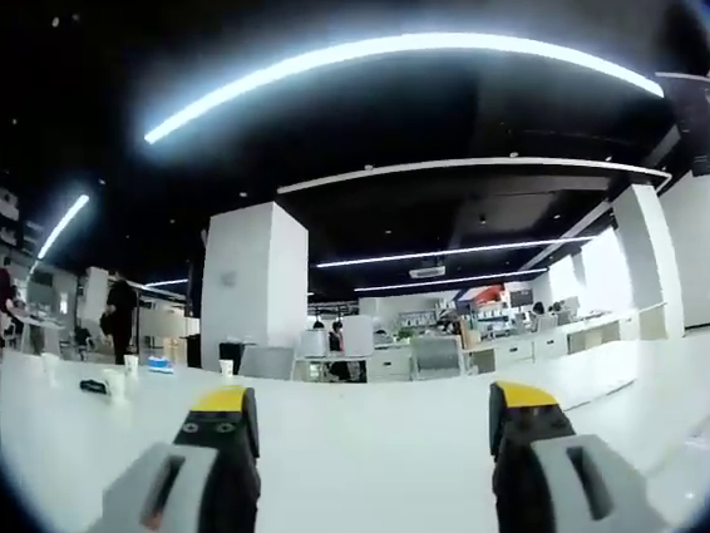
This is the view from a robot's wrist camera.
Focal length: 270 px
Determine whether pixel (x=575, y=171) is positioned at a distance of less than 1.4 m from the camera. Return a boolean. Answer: false
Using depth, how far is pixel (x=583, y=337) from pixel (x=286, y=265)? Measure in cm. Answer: 411.9 cm
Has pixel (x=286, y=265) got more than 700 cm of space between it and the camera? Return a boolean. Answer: false
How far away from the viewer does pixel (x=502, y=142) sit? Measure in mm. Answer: 2442 mm
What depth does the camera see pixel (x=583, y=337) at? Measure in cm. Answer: 245.2 cm
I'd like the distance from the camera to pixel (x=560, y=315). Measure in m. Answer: 3.611 m
